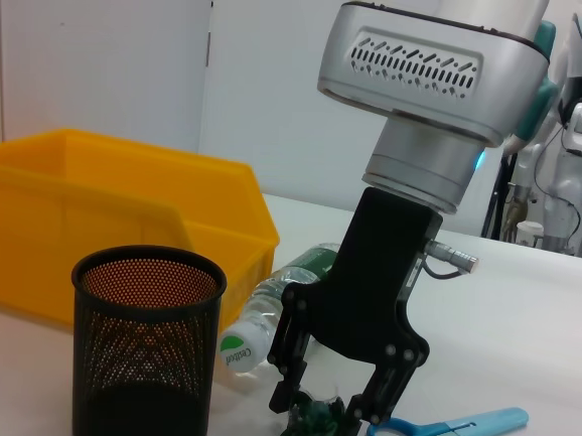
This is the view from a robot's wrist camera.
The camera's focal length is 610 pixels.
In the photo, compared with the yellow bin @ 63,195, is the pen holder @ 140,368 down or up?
down

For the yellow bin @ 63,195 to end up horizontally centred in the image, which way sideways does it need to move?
right

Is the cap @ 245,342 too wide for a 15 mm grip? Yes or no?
Yes.

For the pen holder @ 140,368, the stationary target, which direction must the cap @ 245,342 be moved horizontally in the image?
left

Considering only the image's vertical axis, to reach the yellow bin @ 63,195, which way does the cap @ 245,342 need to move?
up

